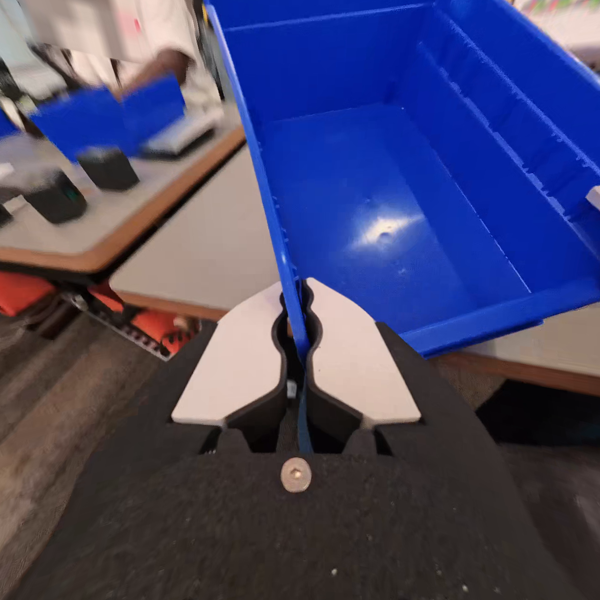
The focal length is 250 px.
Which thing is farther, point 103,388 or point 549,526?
point 103,388

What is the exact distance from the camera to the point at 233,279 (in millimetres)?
322

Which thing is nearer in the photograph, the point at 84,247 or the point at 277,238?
the point at 277,238

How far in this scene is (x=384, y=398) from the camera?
68 mm

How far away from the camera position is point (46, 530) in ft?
2.489

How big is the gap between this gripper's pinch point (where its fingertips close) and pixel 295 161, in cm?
17.2

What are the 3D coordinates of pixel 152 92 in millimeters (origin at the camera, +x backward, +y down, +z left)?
(-593, -489, 346)

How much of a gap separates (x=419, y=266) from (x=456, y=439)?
17.7 cm

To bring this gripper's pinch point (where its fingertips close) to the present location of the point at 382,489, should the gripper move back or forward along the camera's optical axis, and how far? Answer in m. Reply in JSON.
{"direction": "back", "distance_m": 0.096}

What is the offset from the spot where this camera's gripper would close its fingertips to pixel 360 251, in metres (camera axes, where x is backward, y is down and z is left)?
(-0.075, -0.033, -0.054)

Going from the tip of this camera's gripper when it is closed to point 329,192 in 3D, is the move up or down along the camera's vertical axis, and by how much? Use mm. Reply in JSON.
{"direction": "up", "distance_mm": 94}

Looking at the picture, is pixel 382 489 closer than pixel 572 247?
Yes

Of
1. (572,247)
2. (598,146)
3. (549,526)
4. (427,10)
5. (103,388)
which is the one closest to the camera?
(598,146)

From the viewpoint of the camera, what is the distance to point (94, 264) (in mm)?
362

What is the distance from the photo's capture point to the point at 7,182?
57.2 cm

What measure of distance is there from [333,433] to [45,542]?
1.217 m

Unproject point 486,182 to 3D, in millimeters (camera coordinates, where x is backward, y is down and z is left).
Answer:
(-216, -101, -160)

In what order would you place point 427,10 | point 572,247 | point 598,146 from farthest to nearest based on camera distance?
point 427,10
point 572,247
point 598,146

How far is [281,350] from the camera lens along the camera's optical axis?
0.276 ft

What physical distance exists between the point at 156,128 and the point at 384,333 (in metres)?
0.772

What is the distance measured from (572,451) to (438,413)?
0.315m

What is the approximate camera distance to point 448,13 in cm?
21.5

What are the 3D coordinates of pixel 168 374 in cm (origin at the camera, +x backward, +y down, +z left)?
(-7.4, 2.2, 3.9)

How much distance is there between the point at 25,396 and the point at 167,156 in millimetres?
1243

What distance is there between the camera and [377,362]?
0.078 meters

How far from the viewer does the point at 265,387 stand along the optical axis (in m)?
0.071

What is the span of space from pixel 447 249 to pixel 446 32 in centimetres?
18.9
